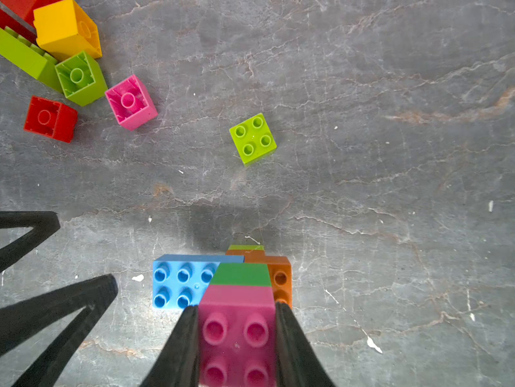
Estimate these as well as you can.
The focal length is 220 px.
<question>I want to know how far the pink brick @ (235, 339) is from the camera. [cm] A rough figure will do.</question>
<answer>about 8 cm</answer>
